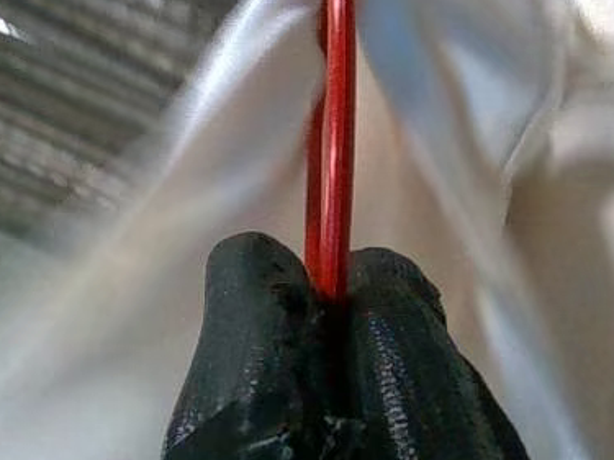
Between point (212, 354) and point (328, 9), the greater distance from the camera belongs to point (328, 9).
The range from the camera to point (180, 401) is 6.9 cm.
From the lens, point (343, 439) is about 6.1 cm away.
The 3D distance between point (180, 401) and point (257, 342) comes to 1.1 cm.
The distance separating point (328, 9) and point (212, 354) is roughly 5.5 cm.
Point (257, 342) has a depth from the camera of 6.7 cm.
